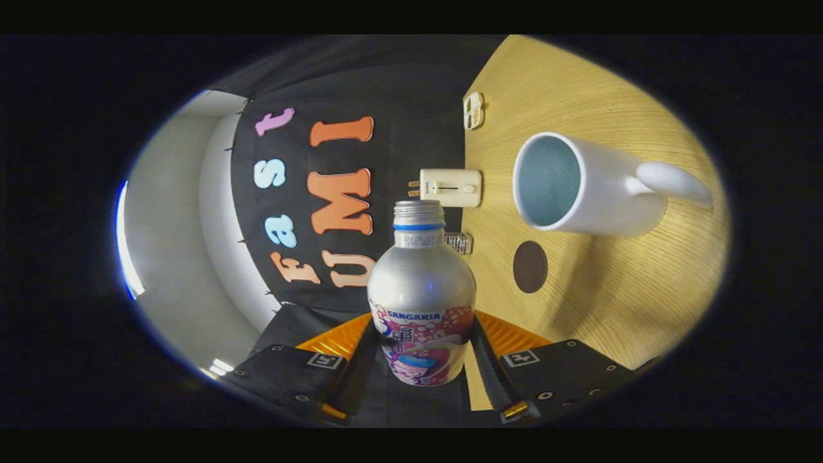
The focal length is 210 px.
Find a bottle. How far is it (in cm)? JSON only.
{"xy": [421, 288], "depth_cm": 9.6}
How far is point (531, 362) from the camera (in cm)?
6.1
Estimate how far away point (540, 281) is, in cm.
19.1
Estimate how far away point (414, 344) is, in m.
0.101
